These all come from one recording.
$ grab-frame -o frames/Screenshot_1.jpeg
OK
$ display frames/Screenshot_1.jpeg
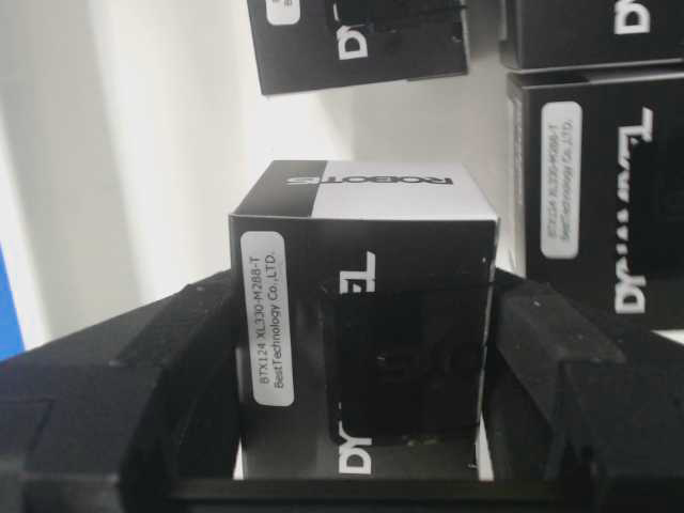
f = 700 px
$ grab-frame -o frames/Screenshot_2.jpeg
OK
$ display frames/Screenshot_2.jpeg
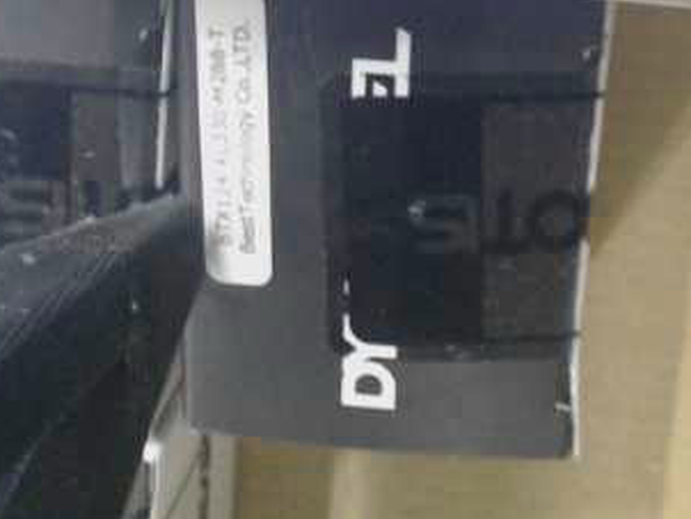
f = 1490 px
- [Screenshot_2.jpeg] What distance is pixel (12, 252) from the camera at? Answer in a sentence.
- Looking through the camera, pixel (12, 252) is about 0.130 m away.
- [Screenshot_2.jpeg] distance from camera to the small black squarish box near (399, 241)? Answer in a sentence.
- The camera sees the small black squarish box near (399, 241) at a depth of 0.166 m.
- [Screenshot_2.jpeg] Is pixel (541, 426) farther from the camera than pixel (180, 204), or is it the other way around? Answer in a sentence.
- When pixel (541, 426) and pixel (180, 204) are compared by camera distance, the farther is pixel (541, 426).
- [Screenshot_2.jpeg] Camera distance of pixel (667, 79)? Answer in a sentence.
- Looking through the camera, pixel (667, 79) is about 0.211 m away.
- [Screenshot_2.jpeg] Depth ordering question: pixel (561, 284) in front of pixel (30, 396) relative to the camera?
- No.
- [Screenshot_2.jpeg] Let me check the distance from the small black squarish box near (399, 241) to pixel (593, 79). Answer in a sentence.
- The distance from the small black squarish box near (399, 241) to pixel (593, 79) is 0.028 m.
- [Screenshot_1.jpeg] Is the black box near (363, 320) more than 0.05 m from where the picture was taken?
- Yes.
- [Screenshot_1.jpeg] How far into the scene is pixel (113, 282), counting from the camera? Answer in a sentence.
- The range from the camera to pixel (113, 282) is 0.238 m.
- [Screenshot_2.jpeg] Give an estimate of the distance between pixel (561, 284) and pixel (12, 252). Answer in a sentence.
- The distance from pixel (561, 284) to pixel (12, 252) is 0.065 m.
